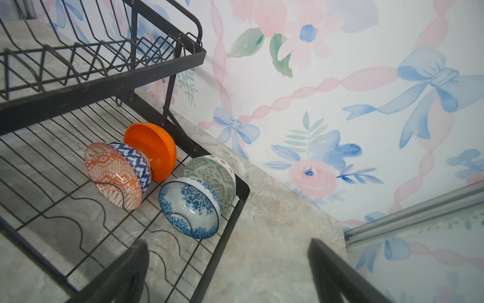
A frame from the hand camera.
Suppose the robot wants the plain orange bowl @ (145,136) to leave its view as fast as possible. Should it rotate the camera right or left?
Right

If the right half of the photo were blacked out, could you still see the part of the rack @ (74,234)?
Yes

